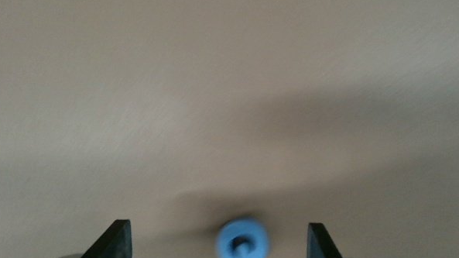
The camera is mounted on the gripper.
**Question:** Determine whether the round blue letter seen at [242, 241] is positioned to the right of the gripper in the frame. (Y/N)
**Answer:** Y

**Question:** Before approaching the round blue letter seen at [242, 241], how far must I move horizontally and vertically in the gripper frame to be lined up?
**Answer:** Go 0.5 inches right and 0.8 inches down.

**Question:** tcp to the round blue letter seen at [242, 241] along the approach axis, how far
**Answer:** 1.4 inches in the pointing direction.

